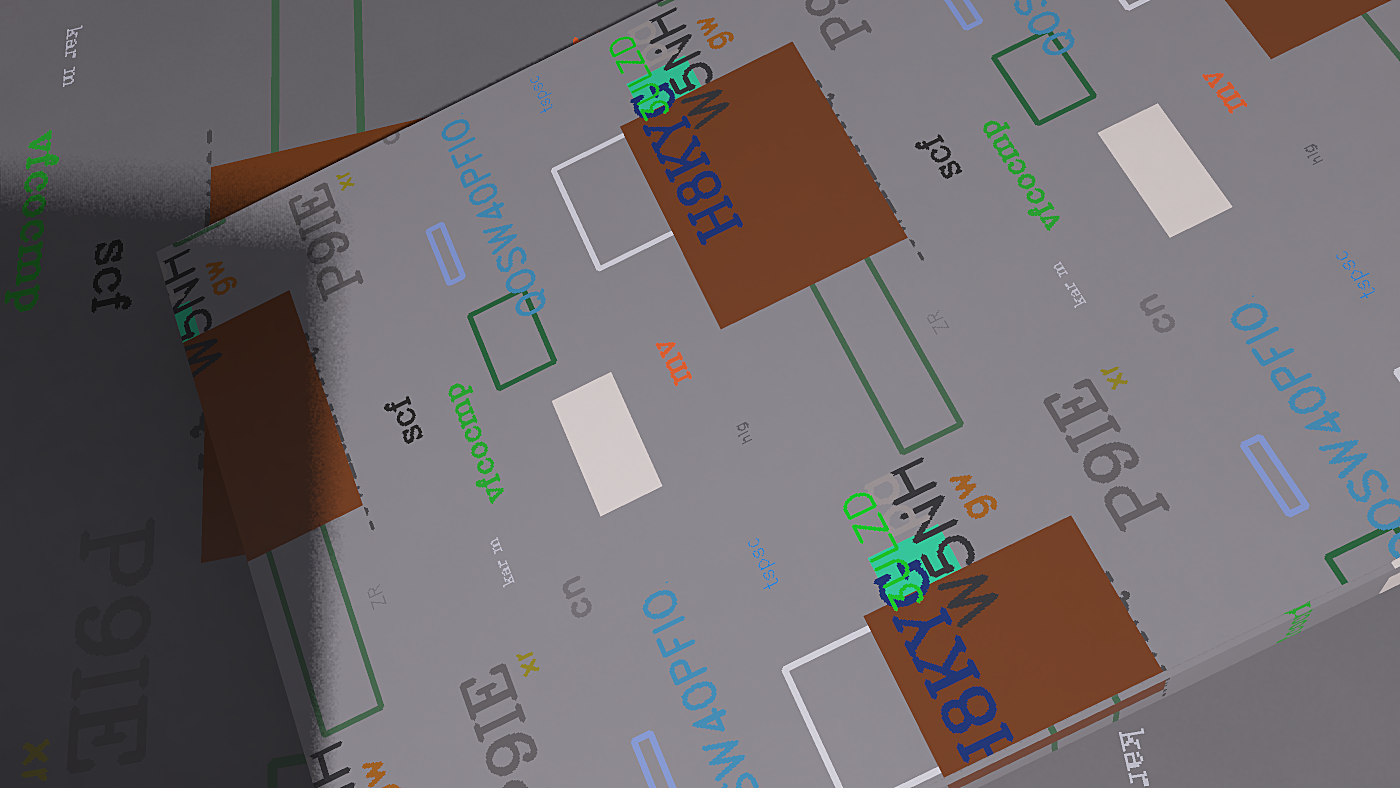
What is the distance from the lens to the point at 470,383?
271 millimetres

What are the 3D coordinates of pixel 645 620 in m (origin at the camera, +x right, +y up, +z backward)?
(-0.009, -0.036, -0.246)

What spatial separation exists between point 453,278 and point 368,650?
0.228 ft

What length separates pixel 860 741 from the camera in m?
0.231

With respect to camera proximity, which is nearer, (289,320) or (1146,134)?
(1146,134)

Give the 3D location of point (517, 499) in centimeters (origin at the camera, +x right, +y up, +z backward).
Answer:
(-3.1, -1.8, -26.0)

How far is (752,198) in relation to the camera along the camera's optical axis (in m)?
0.274

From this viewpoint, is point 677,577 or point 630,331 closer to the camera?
point 677,577

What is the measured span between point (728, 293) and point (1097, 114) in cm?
7.1

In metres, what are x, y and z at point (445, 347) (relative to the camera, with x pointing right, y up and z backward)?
(-0.046, 0.008, -0.275)

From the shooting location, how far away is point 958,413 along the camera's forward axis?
0.249 metres

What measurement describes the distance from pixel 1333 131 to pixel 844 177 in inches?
3.21

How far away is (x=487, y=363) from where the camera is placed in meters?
0.272

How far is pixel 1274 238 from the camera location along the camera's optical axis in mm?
249

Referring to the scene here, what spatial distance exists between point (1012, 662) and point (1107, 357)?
0.172 feet

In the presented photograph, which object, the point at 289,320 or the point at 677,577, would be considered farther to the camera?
the point at 289,320

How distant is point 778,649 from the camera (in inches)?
9.43

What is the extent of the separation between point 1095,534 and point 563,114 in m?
0.126

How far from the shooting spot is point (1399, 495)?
0.229 metres

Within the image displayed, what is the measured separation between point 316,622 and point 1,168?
0.479 ft

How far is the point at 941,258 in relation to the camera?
0.855 ft
